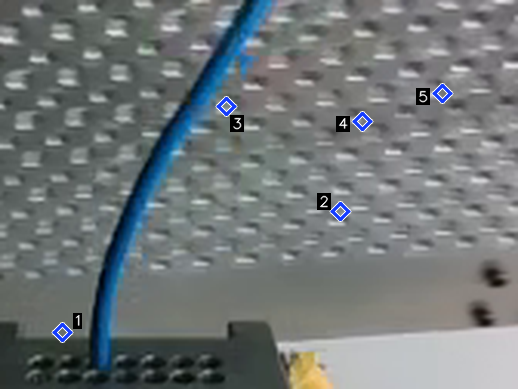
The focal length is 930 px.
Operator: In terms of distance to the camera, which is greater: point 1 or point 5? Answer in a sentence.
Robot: Point 1 is further.
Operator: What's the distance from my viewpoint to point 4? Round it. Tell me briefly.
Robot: 39 centimeters, roughly.
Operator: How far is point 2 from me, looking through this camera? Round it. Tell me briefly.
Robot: Depth: 42 centimeters.
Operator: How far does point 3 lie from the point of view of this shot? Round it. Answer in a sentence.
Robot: It's 38 centimeters away.
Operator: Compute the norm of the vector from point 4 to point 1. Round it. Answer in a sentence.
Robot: That's roughly 18 centimeters.
